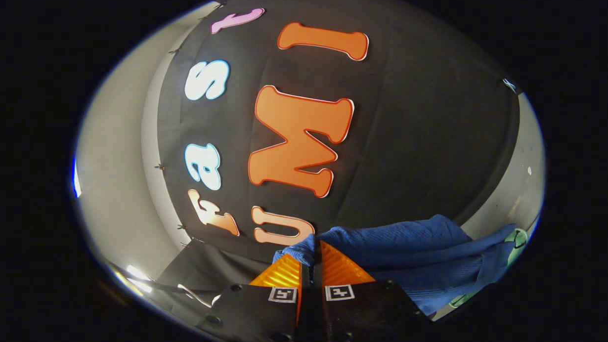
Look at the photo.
Quick sanity check: the spot at x=318, y=99 more than 10 in out from the camera?
a. No
b. Yes
b. Yes

The spot at x=223, y=126 and the spot at x=301, y=232: which is further from the camera?
a. the spot at x=223, y=126
b. the spot at x=301, y=232
b. the spot at x=301, y=232

What's the distance from my viewpoint to the spot at x=386, y=196?
a. 37 in
b. 67 in
c. 20 in
d. 123 in
c. 20 in

